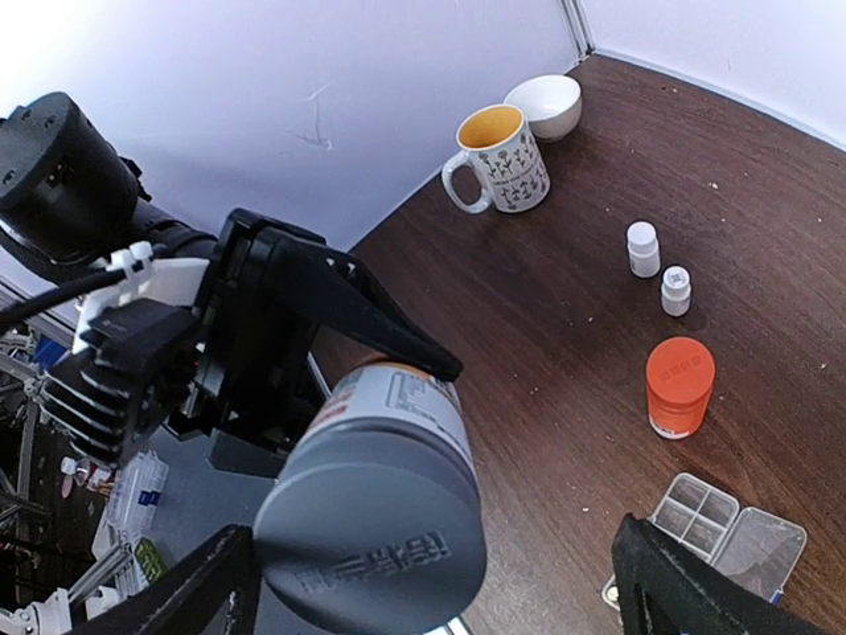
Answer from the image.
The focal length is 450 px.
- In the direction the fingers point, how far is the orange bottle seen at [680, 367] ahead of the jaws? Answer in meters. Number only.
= 0.184
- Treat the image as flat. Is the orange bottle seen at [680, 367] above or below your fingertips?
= above
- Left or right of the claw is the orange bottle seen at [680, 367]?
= right
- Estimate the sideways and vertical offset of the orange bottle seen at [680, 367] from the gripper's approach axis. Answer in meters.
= right by 0.176, then down by 0.062
